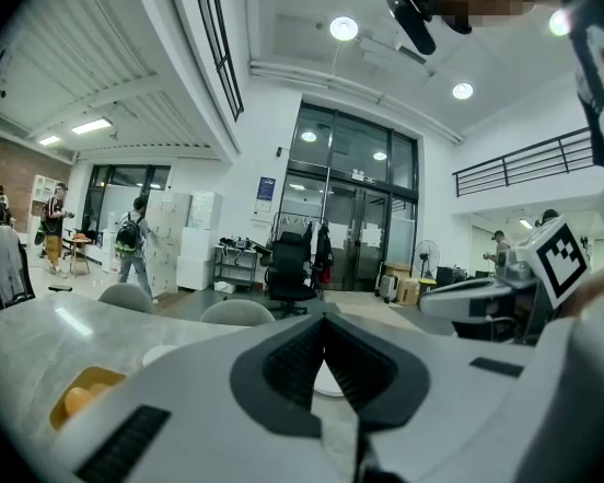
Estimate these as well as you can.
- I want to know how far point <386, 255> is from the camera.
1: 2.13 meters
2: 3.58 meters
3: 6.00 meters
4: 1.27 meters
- 2: 3.58 meters
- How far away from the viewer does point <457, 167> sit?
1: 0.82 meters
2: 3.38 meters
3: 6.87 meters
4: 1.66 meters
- 2: 3.38 meters
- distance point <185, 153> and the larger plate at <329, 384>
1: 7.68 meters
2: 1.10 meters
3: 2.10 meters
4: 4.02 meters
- 4: 4.02 meters
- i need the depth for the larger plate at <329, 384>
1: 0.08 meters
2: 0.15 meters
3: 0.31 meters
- 3: 0.31 meters
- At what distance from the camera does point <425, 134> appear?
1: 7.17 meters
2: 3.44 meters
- 2: 3.44 meters
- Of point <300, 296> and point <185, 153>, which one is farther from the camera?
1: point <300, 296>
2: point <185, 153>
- 2: point <185, 153>
